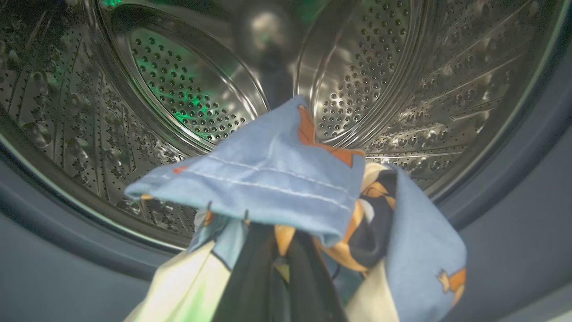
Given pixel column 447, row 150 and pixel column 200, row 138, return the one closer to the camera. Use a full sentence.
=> From the camera's viewpoint, the closer of pixel column 447, row 150 and pixel column 200, row 138 is pixel column 447, row 150.
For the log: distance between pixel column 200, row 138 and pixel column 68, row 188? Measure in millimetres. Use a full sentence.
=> As the crow flies, pixel column 200, row 138 to pixel column 68, row 188 is 271 millimeters.
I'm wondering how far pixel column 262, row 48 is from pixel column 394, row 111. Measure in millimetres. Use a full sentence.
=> The direct distance between pixel column 394, row 111 and pixel column 262, row 48 works out to 253 millimeters.
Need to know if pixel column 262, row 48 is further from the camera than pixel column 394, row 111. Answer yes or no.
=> No.
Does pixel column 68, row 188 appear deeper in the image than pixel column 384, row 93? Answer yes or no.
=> No.
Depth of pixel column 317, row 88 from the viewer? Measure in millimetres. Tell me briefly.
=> The camera depth at pixel column 317, row 88 is 385 millimeters.
